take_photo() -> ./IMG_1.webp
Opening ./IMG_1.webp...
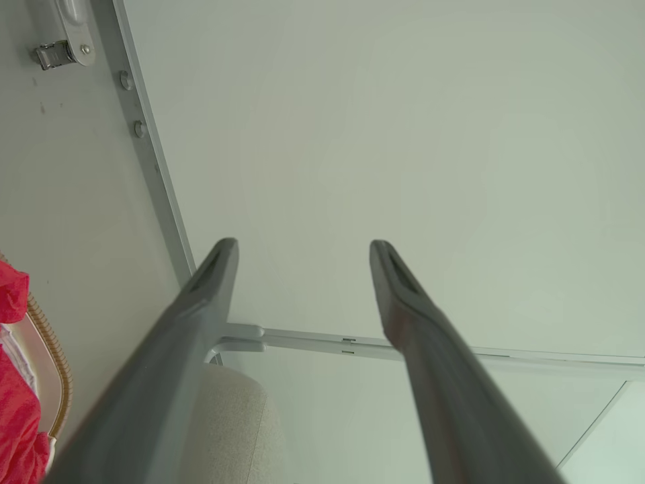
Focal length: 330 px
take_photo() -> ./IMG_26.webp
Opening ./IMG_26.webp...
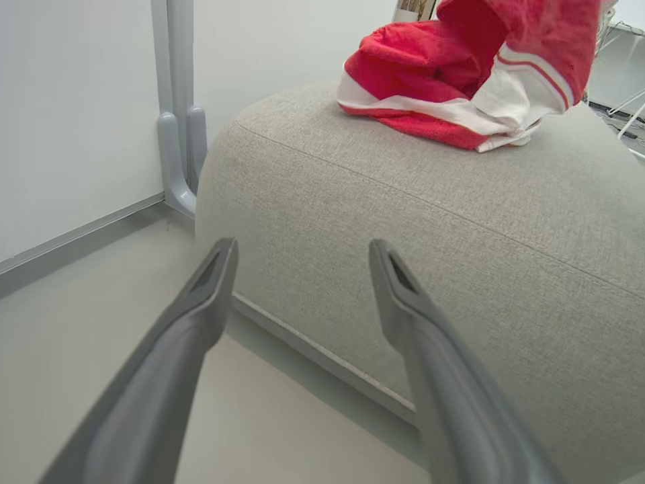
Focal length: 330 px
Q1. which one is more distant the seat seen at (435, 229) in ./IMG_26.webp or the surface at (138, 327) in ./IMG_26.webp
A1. The surface at (138, 327) in ./IMG_26.webp.

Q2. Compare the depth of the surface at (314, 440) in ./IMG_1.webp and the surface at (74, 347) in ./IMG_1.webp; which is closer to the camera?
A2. The surface at (74, 347) in ./IMG_1.webp.

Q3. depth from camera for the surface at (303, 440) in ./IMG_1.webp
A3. 127 cm.

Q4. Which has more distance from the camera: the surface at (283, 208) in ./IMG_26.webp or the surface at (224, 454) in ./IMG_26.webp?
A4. The surface at (224, 454) in ./IMG_26.webp.

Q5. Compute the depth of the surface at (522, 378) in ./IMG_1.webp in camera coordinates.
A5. 91 cm.

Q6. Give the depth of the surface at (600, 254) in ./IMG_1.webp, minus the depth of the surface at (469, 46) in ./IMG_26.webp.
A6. 36 cm.

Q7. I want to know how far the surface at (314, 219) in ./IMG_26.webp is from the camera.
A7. 33 cm.

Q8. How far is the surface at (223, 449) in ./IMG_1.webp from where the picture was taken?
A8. 56 cm.

